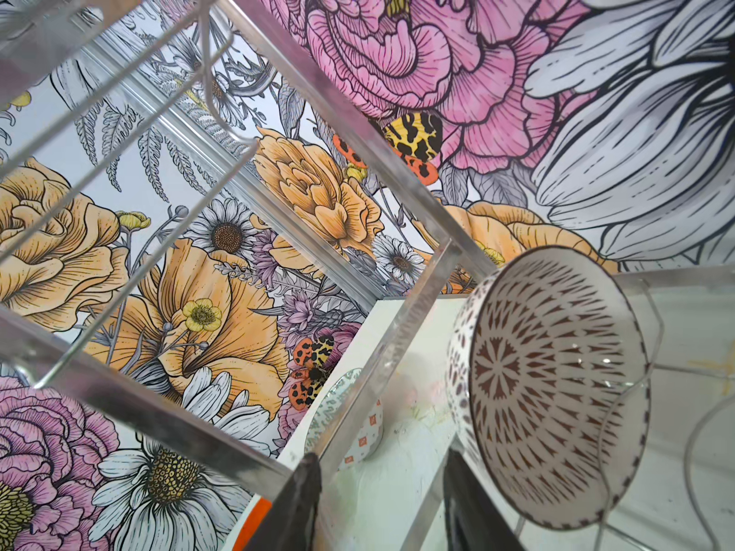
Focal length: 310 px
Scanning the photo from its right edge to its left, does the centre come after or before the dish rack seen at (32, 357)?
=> Before.
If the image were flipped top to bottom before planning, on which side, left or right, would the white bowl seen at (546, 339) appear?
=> Right.
